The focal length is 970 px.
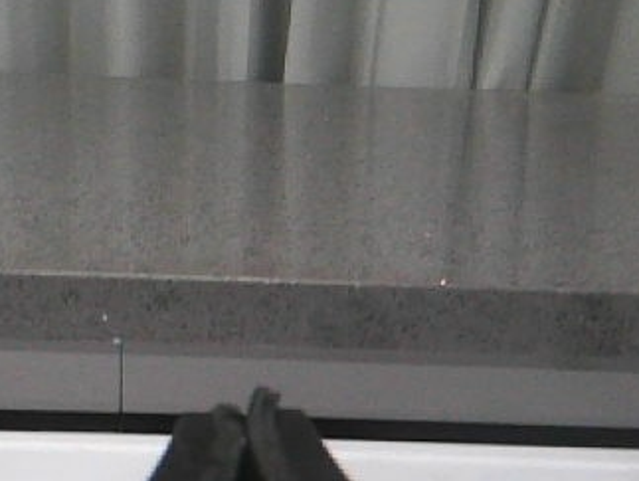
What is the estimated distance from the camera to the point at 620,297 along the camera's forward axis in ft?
1.751

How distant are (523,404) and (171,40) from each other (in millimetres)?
715

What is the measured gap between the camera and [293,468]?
0.343 ft

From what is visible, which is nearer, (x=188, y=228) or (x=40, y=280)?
(x=40, y=280)

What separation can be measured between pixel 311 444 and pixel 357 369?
44.6 centimetres

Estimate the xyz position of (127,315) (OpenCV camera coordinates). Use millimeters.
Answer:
(-104, 41, 520)

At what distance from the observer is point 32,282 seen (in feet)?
1.672

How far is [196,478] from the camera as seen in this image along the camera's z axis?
102 mm

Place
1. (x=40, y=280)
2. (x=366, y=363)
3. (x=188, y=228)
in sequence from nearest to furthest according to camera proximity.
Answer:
(x=40, y=280), (x=366, y=363), (x=188, y=228)

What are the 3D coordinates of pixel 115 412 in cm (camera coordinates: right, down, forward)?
(-11.6, 9.8, 54.5)

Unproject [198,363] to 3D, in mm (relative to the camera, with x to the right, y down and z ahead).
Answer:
(-68, 69, 540)

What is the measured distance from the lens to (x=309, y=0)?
1.085m

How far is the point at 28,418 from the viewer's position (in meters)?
0.550

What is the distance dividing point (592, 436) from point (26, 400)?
0.327 m

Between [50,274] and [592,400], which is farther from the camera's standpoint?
[592,400]

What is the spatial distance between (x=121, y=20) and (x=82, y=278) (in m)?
0.642

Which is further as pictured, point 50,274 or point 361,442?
point 361,442

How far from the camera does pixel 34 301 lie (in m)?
0.514

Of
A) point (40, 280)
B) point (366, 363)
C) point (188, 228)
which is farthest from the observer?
point (188, 228)

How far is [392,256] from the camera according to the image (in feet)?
1.859

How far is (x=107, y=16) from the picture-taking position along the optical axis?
1.096m

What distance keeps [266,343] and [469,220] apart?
0.180 metres

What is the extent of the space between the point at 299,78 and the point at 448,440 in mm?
622
